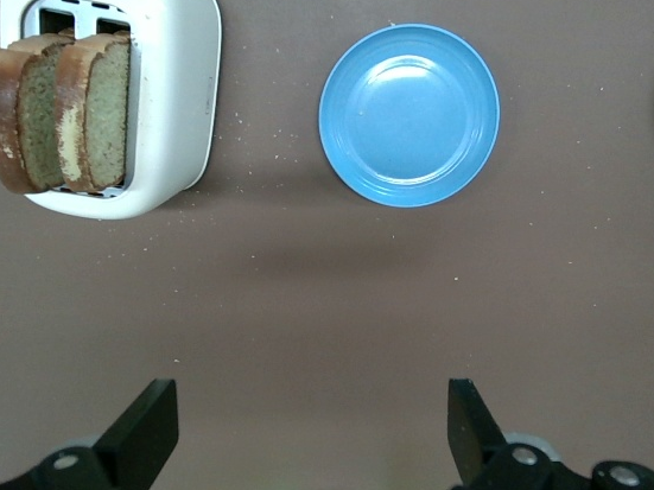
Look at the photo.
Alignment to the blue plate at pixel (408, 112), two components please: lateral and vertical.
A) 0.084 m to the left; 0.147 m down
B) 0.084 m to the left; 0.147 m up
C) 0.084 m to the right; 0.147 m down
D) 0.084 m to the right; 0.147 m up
D) 0.084 m to the right; 0.147 m up
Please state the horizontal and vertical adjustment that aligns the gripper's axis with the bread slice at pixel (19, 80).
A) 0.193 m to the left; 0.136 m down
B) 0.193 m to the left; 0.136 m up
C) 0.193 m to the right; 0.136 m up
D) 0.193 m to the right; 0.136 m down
B) 0.193 m to the left; 0.136 m up
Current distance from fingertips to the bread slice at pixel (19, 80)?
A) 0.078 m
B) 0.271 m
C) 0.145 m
B) 0.271 m
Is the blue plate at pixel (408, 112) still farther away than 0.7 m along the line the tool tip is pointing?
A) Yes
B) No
B) No
